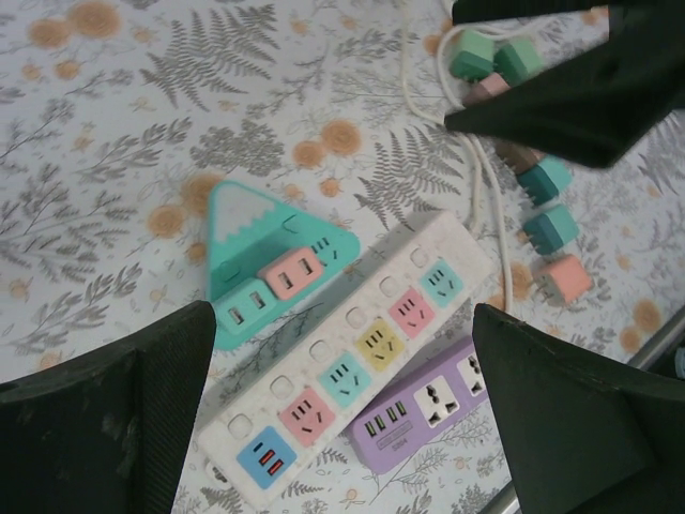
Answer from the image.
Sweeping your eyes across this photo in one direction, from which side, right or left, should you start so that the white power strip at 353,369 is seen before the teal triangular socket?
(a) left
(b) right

(b) right

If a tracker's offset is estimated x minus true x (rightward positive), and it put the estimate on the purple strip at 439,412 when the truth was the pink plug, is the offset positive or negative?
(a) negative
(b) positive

(b) positive

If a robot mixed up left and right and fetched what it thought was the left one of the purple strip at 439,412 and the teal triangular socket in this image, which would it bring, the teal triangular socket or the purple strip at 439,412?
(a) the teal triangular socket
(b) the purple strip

(b) the purple strip

